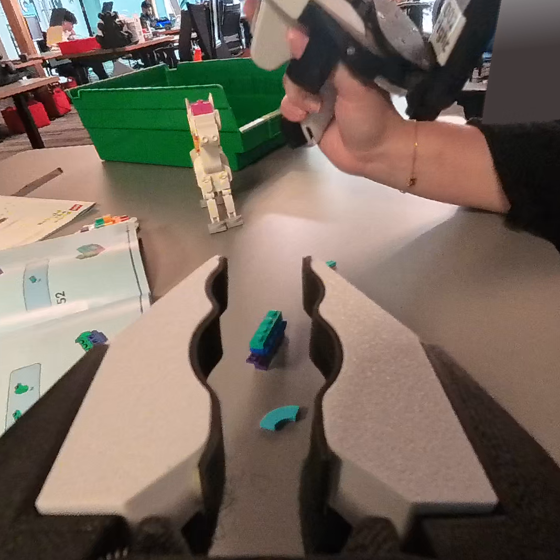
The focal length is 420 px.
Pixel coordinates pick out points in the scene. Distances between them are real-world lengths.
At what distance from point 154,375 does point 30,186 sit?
61.8cm

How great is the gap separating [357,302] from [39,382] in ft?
0.684

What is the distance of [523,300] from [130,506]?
0.898 ft

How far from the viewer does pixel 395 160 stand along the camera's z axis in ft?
1.116

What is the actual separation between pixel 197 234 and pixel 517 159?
278 mm

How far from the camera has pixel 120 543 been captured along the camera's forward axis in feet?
0.195

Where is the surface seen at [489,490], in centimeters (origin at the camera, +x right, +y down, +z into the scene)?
(3.2, 3.3, 6.4)

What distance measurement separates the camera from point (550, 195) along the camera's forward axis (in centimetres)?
34.6

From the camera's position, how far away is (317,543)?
158 millimetres

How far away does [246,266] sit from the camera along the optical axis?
343 mm

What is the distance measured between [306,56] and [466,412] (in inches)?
10.32

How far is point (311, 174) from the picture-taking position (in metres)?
0.507

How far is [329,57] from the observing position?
275 mm

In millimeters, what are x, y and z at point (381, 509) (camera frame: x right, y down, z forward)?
(16, 36, 65)

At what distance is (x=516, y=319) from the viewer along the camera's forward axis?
10.04 inches

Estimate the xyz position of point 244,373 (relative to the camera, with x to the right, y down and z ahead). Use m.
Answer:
(-0.021, 0.054, 0.240)

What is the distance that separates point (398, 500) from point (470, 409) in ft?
0.084

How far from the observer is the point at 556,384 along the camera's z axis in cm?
21.2
